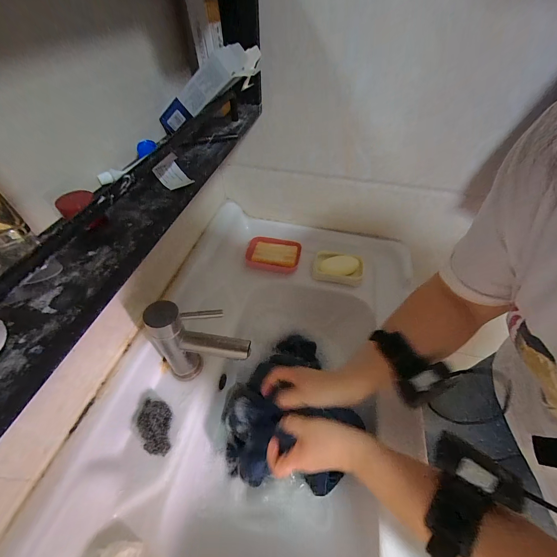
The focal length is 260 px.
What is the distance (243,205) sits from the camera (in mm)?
685

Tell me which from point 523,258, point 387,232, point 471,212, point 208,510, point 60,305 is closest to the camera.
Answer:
point 60,305

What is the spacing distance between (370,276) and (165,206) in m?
0.529

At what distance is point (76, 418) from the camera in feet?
1.123

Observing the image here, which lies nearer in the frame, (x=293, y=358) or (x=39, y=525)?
(x=39, y=525)

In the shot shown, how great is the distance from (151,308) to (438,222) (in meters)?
0.605

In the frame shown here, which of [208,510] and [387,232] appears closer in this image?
[208,510]

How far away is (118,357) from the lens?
39.6 cm

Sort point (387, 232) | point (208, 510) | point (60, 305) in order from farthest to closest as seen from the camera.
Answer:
point (387, 232), point (208, 510), point (60, 305)

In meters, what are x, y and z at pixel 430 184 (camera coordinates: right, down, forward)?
(0.314, -0.193, 0.543)

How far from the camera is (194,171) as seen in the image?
1.106 ft

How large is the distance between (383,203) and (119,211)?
531mm

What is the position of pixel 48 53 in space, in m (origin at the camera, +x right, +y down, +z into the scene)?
(-0.251, -0.246, 0.288)

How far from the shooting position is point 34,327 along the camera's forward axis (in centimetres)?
18.4

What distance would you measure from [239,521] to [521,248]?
0.523 m

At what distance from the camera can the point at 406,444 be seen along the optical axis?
39.2cm

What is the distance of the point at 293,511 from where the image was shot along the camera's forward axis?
425mm

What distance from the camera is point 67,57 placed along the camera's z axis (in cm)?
29.3

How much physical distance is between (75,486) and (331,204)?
2.145ft

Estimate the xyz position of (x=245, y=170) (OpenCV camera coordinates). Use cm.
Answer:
(-7.8, -25.4, 61.6)

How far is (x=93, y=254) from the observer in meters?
0.231

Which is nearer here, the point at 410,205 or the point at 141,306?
the point at 141,306

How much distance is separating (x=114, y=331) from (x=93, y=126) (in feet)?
0.912
